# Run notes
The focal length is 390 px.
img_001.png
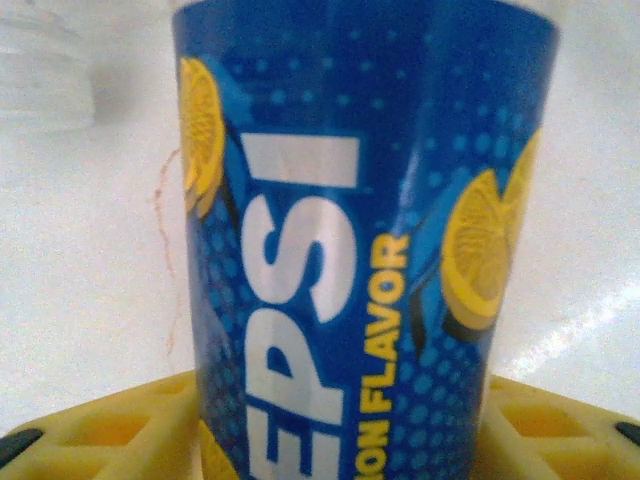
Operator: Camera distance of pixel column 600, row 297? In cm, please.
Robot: approx. 10.2 cm
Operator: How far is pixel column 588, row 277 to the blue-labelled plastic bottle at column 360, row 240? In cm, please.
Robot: approx. 8.3 cm
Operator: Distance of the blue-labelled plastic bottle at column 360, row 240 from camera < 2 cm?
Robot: no
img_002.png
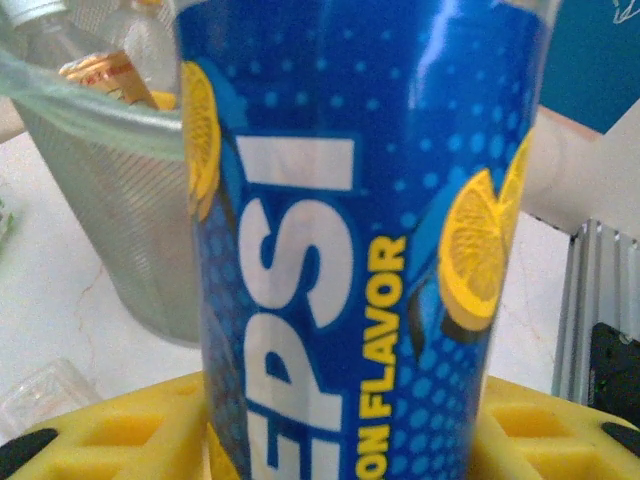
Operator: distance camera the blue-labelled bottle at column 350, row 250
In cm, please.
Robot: approx. 4.8 cm
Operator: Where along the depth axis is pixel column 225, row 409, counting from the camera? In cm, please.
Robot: approx. 6.2 cm
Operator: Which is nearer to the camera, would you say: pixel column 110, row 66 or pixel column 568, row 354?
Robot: pixel column 110, row 66
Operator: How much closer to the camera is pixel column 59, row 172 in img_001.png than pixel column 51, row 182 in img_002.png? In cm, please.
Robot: 33.7 cm
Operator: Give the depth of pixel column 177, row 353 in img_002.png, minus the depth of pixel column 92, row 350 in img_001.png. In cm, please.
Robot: 23.4 cm
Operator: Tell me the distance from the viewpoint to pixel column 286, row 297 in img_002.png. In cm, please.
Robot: approx. 5.1 cm
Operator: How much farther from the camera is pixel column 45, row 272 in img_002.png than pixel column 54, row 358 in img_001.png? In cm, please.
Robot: 25.1 cm
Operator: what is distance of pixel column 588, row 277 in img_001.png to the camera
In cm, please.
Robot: approx. 10.1 cm
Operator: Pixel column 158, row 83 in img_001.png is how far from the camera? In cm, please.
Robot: approx. 10.8 cm
